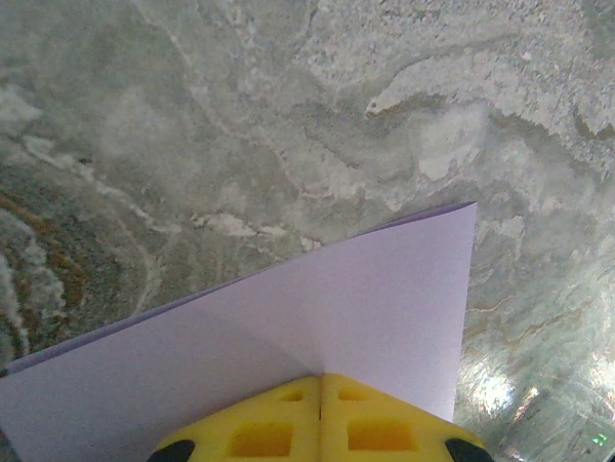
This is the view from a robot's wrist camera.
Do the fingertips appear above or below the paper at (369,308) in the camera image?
Below.
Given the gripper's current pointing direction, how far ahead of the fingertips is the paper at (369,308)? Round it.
Approx. 1 cm.
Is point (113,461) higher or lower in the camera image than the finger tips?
Lower.
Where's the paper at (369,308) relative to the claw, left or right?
Right.
